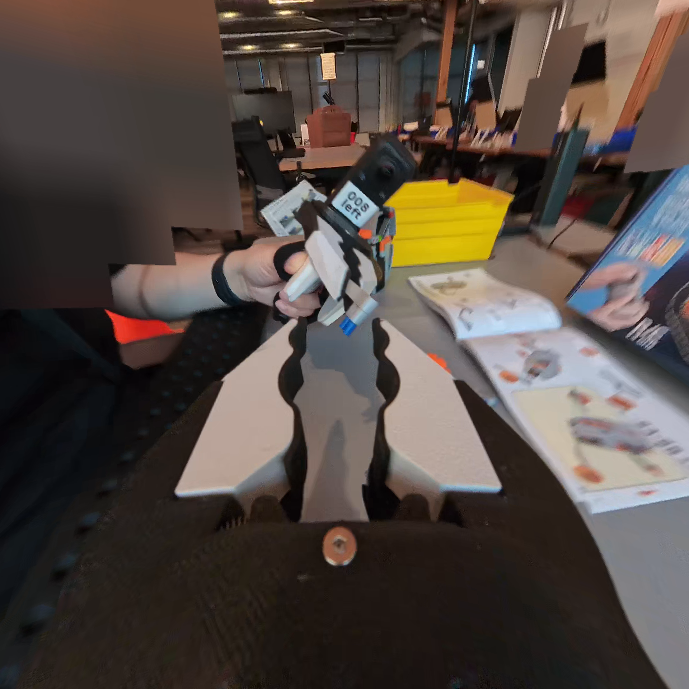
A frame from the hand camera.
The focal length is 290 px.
Question: Work out how far the grey table at pixel x=335, y=373 is from the camera's viewpoint. Answer in inches.
Answer: 11.8 inches, roughly.

Question: Pick the nearer of the blue box at pixel x=633, y=261 and the spot at x=443, y=516.
Answer: The spot at x=443, y=516 is closer.

Question: Could you figure out which of the spot at x=336, y=165 and the spot at x=489, y=287 is farther away?
Answer: The farther one is the spot at x=336, y=165.

Question: Which sits in front relative to the camera, the spot at x=303, y=128 or the spot at x=33, y=380?
Answer: The spot at x=33, y=380, by the look of it.

Question: What depth does the camera see the spot at x=338, y=137 at in inches?
Answer: Maybe 97.3 inches.

Question: Can you tell if the spot at x=81, y=520 is more than 20 inches away from the camera? Reply YES or NO.
Answer: NO.

